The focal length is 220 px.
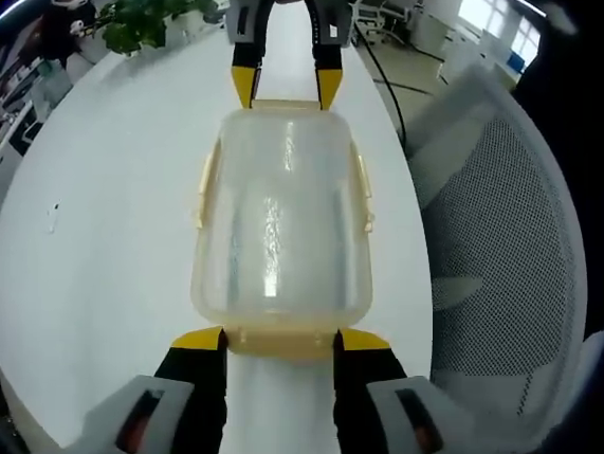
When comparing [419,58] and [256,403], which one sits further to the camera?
[419,58]

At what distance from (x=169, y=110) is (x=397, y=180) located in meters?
0.39

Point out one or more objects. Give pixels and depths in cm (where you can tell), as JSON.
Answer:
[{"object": "white round table", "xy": [95, 213]}, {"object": "potted plant", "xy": [153, 12]}, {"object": "grey mesh chair", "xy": [497, 244]}, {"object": "yellow end latch", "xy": [280, 341], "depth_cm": 11.0}, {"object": "clear plastic food container", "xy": [280, 223]}]

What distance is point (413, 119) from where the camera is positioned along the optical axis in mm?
284

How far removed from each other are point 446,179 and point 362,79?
0.842 feet

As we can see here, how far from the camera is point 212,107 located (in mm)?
307

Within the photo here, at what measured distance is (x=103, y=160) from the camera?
26.5 cm

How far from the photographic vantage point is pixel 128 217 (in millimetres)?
225

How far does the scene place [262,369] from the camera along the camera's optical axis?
172 millimetres

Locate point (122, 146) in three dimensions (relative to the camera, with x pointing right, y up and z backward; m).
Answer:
(-0.308, 0.139, -0.276)

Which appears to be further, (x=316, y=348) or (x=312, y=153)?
(x=312, y=153)

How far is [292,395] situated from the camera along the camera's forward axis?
163 millimetres

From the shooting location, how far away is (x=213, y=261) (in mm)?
154

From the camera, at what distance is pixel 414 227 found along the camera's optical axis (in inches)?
9.29

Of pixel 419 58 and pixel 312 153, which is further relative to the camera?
pixel 419 58

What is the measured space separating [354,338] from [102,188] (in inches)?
15.07

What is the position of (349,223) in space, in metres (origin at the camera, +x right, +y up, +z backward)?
(0.038, 0.002, -0.176)

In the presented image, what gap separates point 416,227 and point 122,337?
36.1 centimetres
